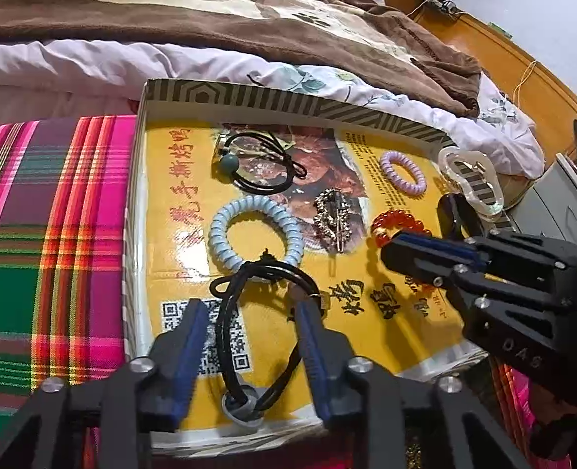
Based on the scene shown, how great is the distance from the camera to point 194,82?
202 millimetres

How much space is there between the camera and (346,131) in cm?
28.3

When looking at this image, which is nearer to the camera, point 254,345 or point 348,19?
point 254,345

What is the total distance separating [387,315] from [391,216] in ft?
0.262

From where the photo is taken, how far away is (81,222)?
0.144 metres

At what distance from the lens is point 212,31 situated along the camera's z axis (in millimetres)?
475

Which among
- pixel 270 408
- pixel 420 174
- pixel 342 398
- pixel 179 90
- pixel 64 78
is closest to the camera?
pixel 342 398

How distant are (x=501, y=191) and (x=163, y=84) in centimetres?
31.5

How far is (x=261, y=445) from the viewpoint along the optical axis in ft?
0.289

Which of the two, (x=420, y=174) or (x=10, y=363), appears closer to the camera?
(x=10, y=363)

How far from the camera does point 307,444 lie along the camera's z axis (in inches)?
4.75

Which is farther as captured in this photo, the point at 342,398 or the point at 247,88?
the point at 247,88

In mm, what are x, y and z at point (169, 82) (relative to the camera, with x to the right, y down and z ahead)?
(-86, -113, 195)

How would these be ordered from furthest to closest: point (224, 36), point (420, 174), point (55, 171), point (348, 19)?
point (348, 19), point (224, 36), point (420, 174), point (55, 171)

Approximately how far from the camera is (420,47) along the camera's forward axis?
1.147 meters

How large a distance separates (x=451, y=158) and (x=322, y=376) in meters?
0.293

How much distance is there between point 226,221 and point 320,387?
0.369 ft

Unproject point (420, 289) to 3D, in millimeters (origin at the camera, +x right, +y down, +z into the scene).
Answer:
(93, 39, 198)

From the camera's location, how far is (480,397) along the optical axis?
166mm

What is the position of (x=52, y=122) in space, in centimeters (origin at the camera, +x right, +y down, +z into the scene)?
(-18.3, -8.9, 17.6)

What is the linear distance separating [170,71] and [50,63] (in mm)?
200

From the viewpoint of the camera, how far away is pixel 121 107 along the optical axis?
15.95 inches

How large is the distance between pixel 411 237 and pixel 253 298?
95 millimetres
